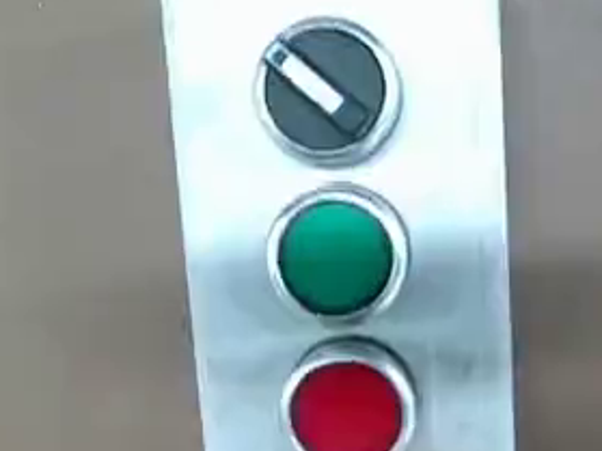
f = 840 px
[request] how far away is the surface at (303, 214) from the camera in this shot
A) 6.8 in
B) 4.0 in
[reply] A)
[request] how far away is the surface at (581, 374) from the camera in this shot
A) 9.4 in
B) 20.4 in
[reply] A)
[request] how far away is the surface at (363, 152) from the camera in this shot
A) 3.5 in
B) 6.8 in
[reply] B)
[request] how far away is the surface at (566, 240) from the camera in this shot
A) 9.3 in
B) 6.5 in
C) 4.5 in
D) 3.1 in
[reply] A)
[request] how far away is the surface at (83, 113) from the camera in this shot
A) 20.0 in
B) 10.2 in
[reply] B)
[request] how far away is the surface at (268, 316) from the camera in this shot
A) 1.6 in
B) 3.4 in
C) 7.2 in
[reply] C)
